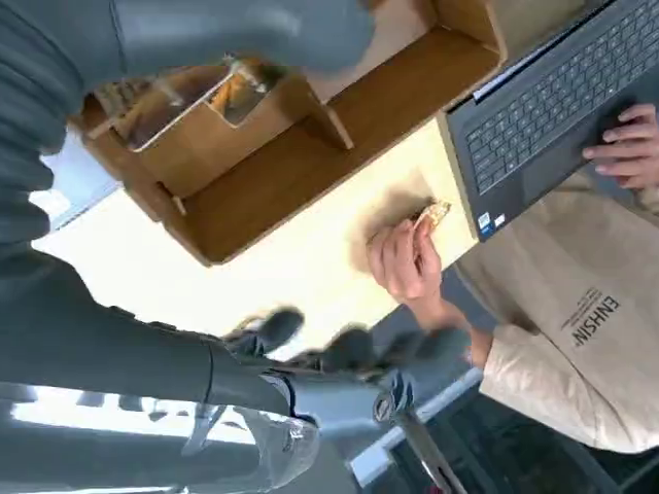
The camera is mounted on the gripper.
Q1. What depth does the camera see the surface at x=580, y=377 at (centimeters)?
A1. The surface at x=580, y=377 has a depth from the camera of 67.5 centimeters.

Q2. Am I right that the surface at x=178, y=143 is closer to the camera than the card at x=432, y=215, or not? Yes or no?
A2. Yes

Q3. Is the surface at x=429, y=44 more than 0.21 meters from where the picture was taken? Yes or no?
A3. Yes

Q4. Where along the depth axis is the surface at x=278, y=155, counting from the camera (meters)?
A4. In camera coordinates, the surface at x=278, y=155 has a depth of 0.280 meters.

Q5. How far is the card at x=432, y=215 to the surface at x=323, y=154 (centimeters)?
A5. The card at x=432, y=215 and the surface at x=323, y=154 are 28.3 centimeters apart.

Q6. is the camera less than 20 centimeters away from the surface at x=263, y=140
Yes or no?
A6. No

